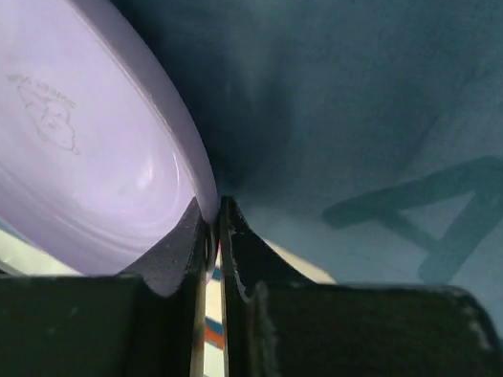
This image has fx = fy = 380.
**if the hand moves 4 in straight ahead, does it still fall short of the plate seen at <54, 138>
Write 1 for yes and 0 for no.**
0

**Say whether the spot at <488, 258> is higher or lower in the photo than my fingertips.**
The spot at <488, 258> is lower in the photo.

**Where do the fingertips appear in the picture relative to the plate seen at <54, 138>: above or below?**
The fingertips appear below the plate seen at <54, 138> in the picture.

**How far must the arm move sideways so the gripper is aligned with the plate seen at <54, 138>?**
Approximately 79 mm to the left.

